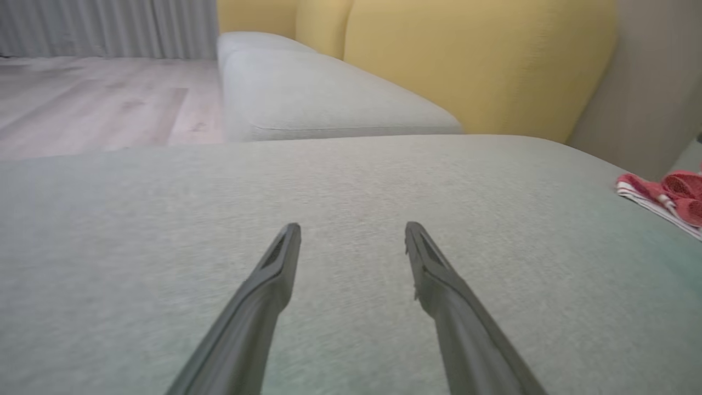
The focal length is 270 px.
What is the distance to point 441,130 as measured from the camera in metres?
0.655

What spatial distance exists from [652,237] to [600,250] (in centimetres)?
9.4

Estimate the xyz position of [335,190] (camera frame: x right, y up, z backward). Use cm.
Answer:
(-1.4, 1.7, -23.7)

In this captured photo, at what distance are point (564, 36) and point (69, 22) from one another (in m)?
3.847

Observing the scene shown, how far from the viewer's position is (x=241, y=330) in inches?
2.54

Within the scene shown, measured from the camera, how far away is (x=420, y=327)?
14.2cm

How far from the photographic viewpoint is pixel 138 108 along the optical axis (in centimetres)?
144.2

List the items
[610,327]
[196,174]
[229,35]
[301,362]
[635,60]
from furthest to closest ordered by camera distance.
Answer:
1. [229,35]
2. [635,60]
3. [196,174]
4. [610,327]
5. [301,362]

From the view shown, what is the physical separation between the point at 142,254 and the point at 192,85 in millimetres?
2295

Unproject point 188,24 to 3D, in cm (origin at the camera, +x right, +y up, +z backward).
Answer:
(-168.6, 193.4, -270.2)

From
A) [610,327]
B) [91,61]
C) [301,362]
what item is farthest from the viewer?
[91,61]

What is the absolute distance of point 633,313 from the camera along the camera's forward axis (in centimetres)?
17.0

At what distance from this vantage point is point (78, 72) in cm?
199.1

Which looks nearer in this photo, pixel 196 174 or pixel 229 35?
pixel 196 174

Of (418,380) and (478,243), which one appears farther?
(478,243)

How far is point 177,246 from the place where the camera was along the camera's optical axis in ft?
0.544

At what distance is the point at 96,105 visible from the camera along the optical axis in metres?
1.418

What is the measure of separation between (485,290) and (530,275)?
0.142 feet

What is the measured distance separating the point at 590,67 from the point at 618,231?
2.001 feet

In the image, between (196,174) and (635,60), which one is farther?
(635,60)

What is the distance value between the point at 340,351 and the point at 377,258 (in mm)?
64

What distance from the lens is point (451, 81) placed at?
76.1 cm

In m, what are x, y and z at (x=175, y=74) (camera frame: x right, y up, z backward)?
(-1.462, 1.129, -2.188)
